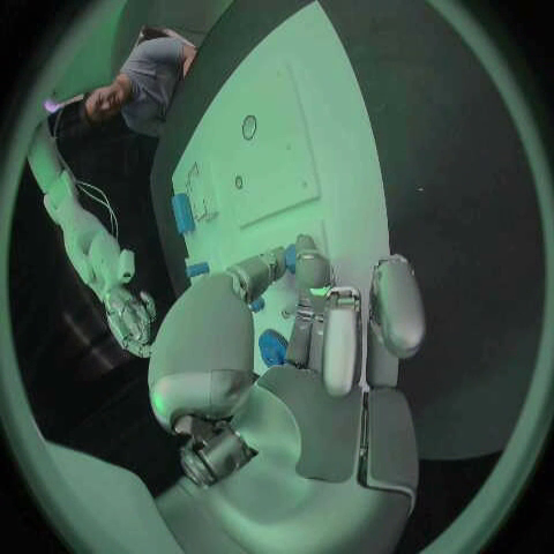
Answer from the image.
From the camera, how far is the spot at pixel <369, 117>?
~8.1 cm.
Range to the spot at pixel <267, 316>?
~19.5 cm.
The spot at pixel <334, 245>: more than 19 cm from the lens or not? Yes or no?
No.
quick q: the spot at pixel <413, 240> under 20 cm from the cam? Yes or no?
Yes.
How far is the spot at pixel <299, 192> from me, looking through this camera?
~12.7 cm.
